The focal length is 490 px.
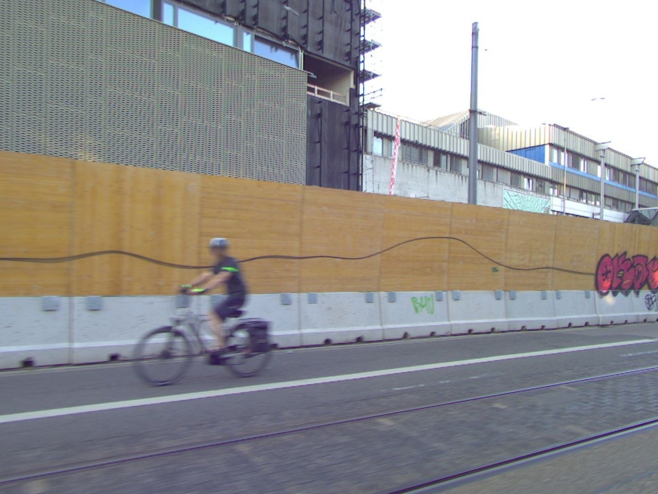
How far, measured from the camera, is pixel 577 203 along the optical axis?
5711cm

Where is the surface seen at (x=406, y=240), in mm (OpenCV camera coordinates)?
(1699, -134, 10901)

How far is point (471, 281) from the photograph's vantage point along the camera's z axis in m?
12.1

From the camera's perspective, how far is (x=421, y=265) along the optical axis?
11196 mm

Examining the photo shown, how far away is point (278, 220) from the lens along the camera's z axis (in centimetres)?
914

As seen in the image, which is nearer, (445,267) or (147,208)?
(147,208)

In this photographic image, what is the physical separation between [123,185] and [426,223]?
657cm

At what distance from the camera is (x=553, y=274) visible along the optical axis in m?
13.9

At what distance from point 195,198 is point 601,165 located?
66.3 metres

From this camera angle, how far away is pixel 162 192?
795cm

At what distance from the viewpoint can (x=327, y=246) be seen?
9.80 meters

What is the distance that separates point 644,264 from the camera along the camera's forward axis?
54.0 feet

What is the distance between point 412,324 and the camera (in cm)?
1081

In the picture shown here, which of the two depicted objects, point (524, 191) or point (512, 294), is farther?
point (524, 191)

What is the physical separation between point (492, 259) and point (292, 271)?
18.9 ft

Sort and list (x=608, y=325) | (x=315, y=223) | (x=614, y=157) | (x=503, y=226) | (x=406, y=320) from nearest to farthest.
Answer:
(x=315, y=223) → (x=406, y=320) → (x=503, y=226) → (x=608, y=325) → (x=614, y=157)

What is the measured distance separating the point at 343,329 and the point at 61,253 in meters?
5.28

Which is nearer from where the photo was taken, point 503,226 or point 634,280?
point 503,226

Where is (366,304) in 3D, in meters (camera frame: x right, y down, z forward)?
(0.77, 1.15, 10.26)

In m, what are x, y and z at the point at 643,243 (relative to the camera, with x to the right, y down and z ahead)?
(10.24, -0.11, 16.33)

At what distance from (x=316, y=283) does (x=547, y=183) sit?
4965 cm

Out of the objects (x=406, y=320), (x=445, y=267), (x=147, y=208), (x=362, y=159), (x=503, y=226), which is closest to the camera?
(x=147, y=208)

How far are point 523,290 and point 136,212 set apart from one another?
32.9 feet
